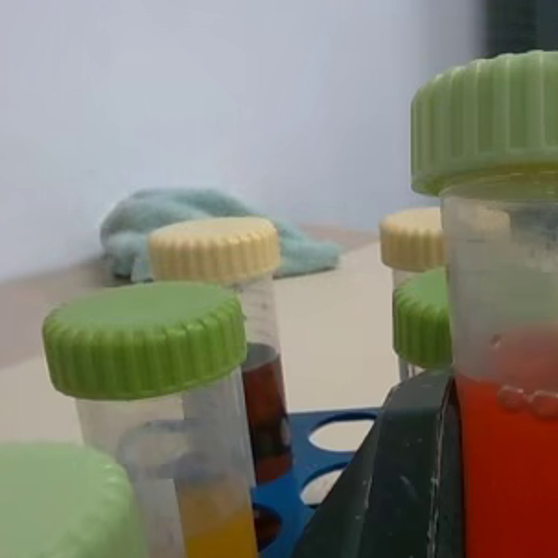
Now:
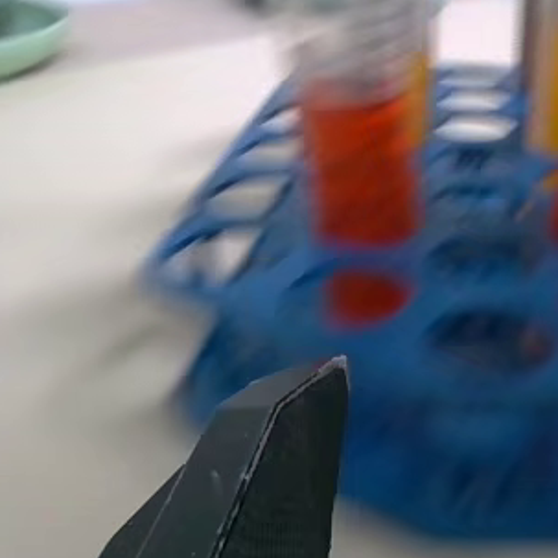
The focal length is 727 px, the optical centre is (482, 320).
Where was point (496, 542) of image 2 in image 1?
out of view
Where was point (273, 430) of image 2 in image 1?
on the gripper
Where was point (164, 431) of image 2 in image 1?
out of view
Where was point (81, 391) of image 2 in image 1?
out of view
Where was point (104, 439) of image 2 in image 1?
out of view
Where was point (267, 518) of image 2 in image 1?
on the gripper
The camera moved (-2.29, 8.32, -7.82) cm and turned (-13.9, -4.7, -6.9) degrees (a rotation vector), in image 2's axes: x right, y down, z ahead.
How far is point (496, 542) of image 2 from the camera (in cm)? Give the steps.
In image 1: out of view, so can't triangulate
Depth ≈ 15.8 cm
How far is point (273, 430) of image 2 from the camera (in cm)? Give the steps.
In image 1: it moves with the camera, so can't triangulate
Depth ≈ 7.4 cm
